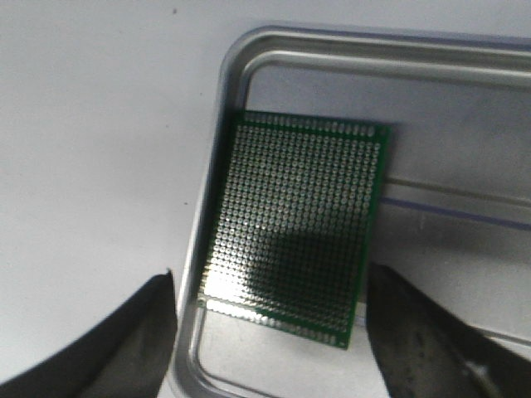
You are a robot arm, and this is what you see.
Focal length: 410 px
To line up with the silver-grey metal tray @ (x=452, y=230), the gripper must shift right.
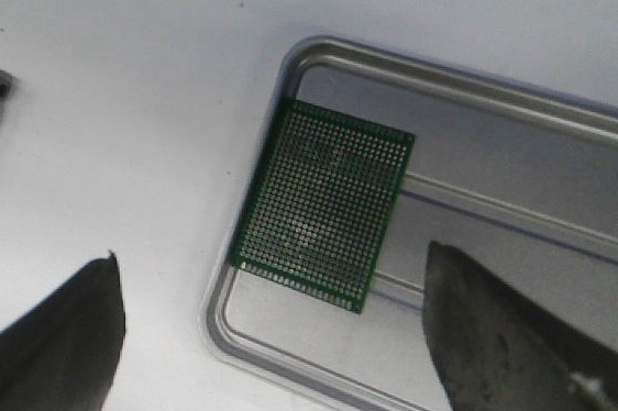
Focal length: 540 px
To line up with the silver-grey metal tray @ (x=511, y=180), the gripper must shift right.
